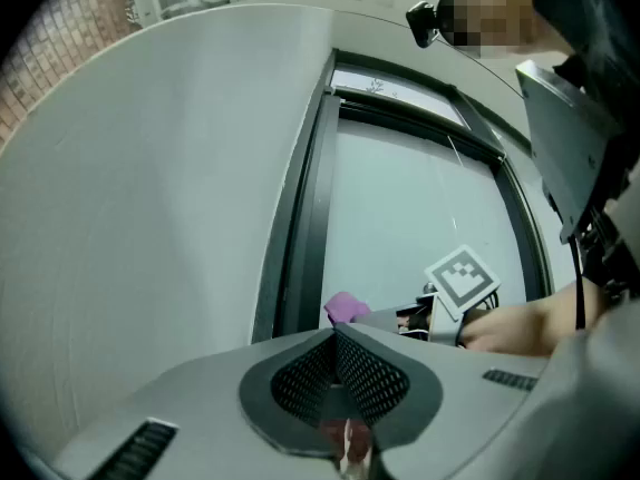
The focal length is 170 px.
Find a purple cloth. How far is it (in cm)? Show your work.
Position in the image: (345, 307)
Edge pixels: (327, 318), (358, 299)
Size in the image = √((358 - 327)² + (318 - 299)²) = 36 px
True size ≈ 5.6 cm
Depth = focal length · true size / size in the image = 170 · 5.6 / 36 = 26.4 cm
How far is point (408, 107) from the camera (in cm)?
48.3
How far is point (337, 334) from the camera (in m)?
0.098
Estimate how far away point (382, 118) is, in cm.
53.1
